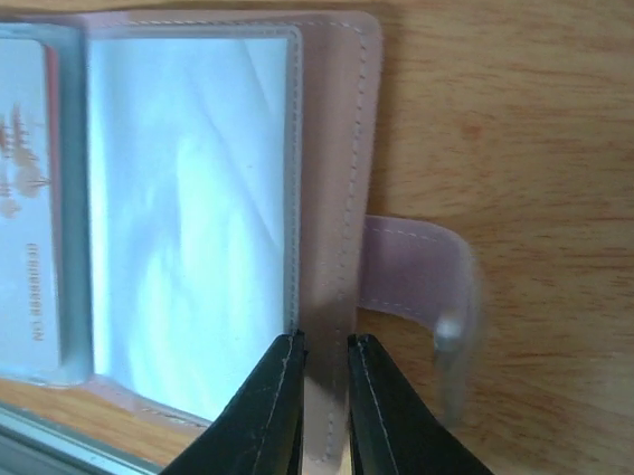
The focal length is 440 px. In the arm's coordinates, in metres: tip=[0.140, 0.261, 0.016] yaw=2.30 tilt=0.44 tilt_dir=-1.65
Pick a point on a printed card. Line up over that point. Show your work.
Printed card: at (8, 195)
Spot straight below the gripper: (327, 357)
Offset right in the picture ≈ -0.083 m
Offset up in the picture ≈ 0.034 m
Picture right, in the arm's axes = (cos(yaw), sin(yaw)) = (cos(2.30), sin(2.30)) = (-0.666, 0.746)
Picture up, in the arm's axes = (-sin(yaw), cos(yaw)) = (-0.746, -0.666)
Move = offset right * picture right + offset up * picture up = -0.083 * (-0.666, 0.746) + 0.034 * (-0.746, -0.666) = (0.030, -0.085) m
Target = tip + move = (0.140, 0.261) + (0.030, -0.085) = (0.170, 0.176) m
Distance to move = sqrt(0.030^2 + (-0.085)^2) = 0.090 m
Lined up already (within 0.02 m)? 0.090 >= 0.02, so no
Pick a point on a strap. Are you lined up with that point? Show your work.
Strap: at (415, 275)
Spot straight below the gripper: (327, 357)
Offset right in the picture ≈ 0.018 m
Offset up in the picture ≈ 0.019 m
Picture right, in the arm's axes = (cos(yaw), sin(yaw)) = (cos(2.30), sin(2.30)) = (-0.666, 0.746)
Picture up, in the arm's axes = (-sin(yaw), cos(yaw)) = (-0.746, -0.666)
Move = offset right * picture right + offset up * picture up = 0.018 * (-0.666, 0.746) + 0.019 * (-0.746, -0.666) = (-0.026, 0.001) m
Target = tip + move = (0.140, 0.261) + (-0.026, 0.001) = (0.114, 0.262) m
Distance to move = sqrt((-0.026)^2 + 0.001^2) = 0.026 m
Lined up (within 0.02 m)? 0.026 >= 0.02, so no
